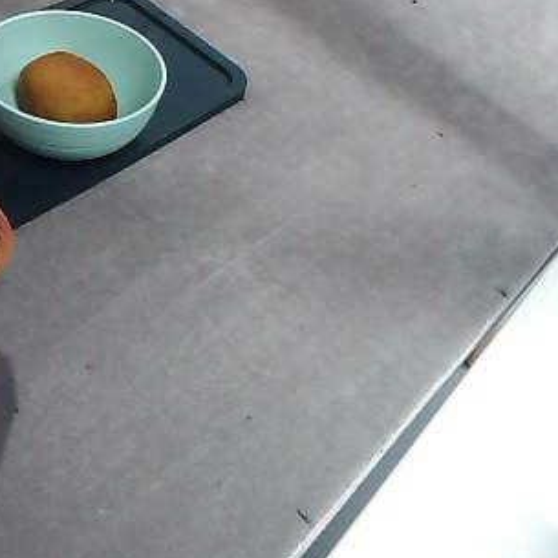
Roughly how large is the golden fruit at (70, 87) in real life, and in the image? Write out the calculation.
Real span ~ 6.1 cm
Edges: (17, 87), (112, 87)
Span in the image = 112 - 17 = 95 px
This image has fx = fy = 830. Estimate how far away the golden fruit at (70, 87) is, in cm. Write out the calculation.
Distance = focal length * real span / span in the image = 830 * 6.1 / 95 = 53.3 cm
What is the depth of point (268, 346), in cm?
49.8
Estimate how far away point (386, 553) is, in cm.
42.7
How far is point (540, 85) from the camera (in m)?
0.79
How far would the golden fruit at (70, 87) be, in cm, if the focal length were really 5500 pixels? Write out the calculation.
Distance = focal length * real span / span in the image = 5500 * 6.1 / 95 = 353.2 cm
